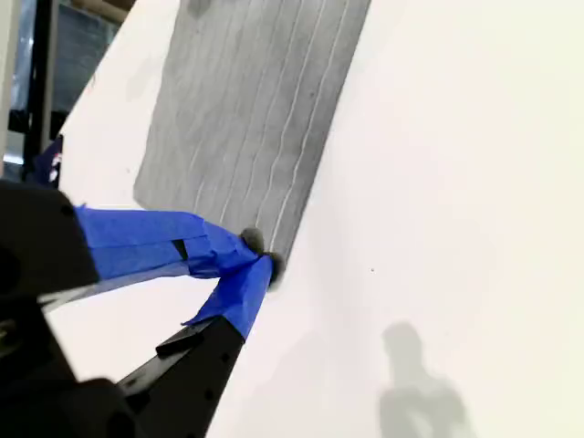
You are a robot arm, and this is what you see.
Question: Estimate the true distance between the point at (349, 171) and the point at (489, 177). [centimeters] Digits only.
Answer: 9.2

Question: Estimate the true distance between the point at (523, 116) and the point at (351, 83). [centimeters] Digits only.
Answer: 12.3

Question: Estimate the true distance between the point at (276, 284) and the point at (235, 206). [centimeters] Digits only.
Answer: 8.8

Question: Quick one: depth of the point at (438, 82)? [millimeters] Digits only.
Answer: 236

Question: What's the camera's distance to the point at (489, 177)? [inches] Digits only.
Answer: 8.1

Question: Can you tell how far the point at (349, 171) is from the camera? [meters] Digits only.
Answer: 0.274

